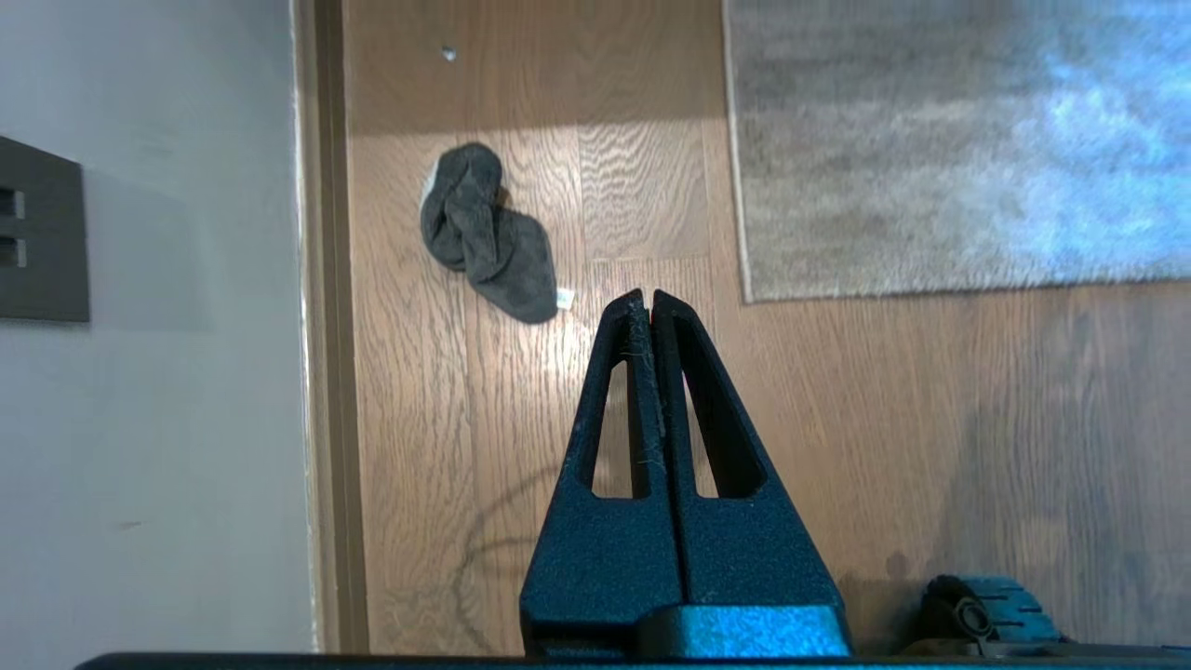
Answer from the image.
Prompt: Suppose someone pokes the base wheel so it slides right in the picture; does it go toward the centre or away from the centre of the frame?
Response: away from the centre

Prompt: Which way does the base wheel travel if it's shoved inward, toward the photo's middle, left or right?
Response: left

